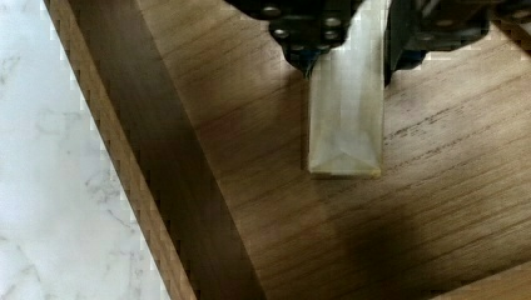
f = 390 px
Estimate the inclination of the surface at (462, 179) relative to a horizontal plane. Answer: 1°
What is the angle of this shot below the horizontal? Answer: 82°
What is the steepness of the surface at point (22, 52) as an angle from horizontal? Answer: 0°
